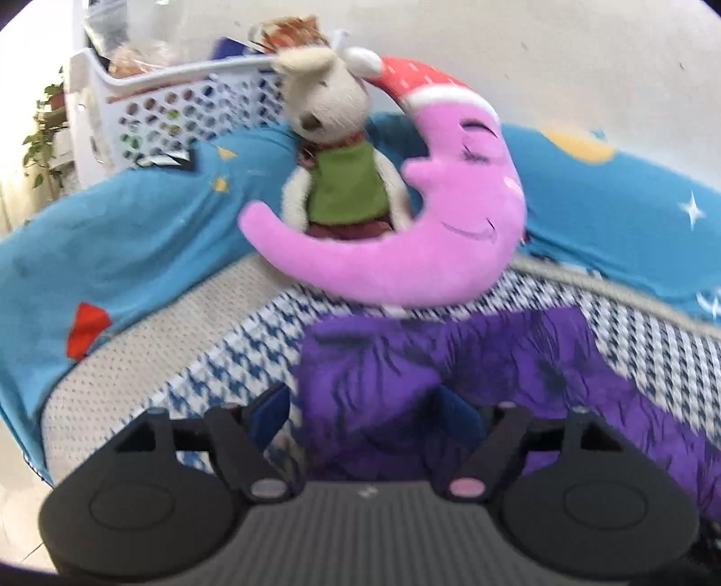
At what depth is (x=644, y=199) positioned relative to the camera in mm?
306

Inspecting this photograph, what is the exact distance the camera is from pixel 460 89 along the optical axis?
34.2cm

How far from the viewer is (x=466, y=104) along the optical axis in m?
0.338

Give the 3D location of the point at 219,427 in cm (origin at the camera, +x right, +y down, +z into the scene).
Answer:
(-4.1, 3.2, 8.1)

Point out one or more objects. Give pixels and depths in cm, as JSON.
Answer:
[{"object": "plush pink crescent moon", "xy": [433, 217], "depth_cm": 31.5}, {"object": "fuzzy rabbit toy", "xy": [334, 149], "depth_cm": 37.4}]

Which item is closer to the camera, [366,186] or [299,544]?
[299,544]

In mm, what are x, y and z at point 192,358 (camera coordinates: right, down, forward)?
(-155, 43, 265)

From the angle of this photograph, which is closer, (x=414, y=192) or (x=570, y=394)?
(x=570, y=394)

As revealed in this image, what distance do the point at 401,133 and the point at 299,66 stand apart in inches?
9.18

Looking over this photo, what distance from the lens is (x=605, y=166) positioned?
13.04 inches

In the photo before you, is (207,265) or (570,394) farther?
(207,265)

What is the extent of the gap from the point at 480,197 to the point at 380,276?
13.3cm

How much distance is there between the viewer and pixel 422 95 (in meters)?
0.344

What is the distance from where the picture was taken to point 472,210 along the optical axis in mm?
308

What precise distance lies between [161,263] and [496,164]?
365mm

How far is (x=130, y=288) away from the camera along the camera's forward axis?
261 mm

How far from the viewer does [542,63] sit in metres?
0.360

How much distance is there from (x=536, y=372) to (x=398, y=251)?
158 millimetres
